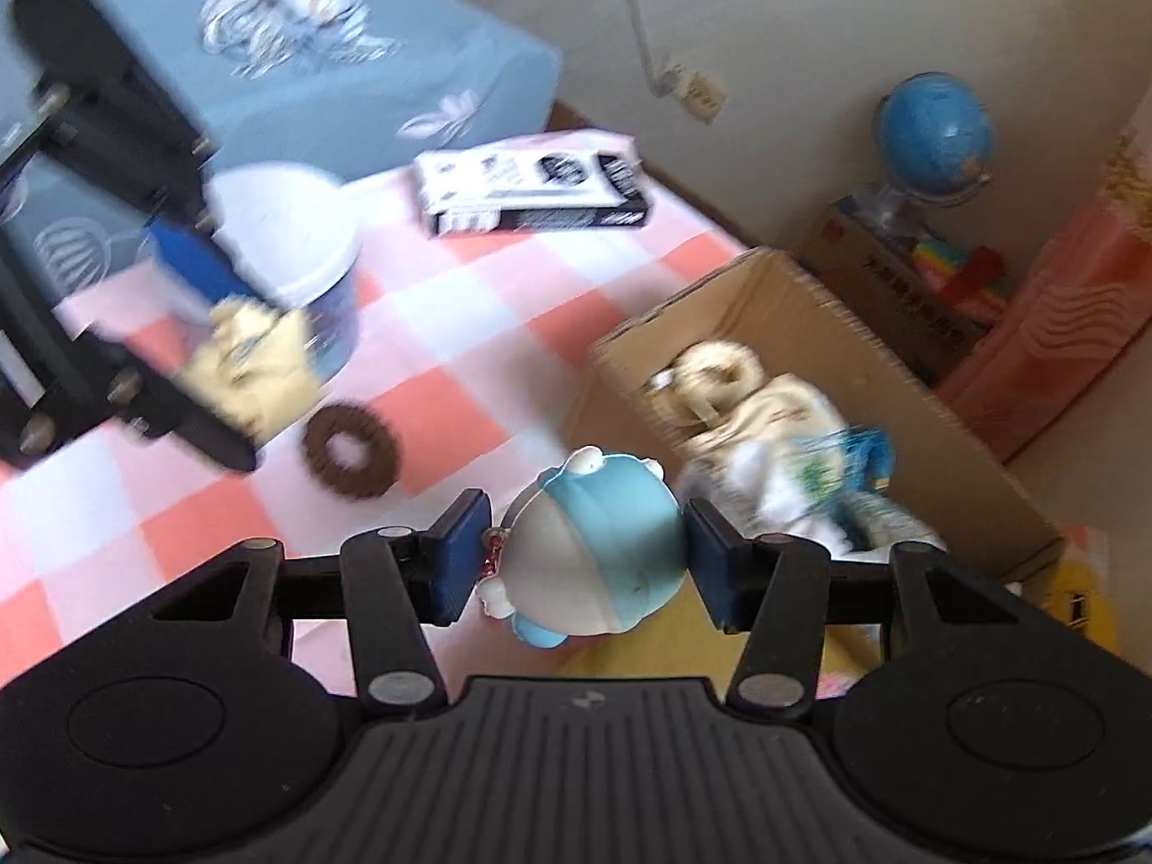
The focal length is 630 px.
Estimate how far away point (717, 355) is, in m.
0.332
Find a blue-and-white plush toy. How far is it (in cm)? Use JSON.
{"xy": [593, 550], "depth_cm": 12.7}
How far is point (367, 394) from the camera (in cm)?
28.9
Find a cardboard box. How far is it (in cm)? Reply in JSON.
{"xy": [761, 299], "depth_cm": 33.4}
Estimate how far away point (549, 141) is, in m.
0.490
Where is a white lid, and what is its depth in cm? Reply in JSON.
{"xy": [289, 224], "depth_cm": 25.1}
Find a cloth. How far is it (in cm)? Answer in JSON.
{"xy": [280, 7], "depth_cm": 67.6}
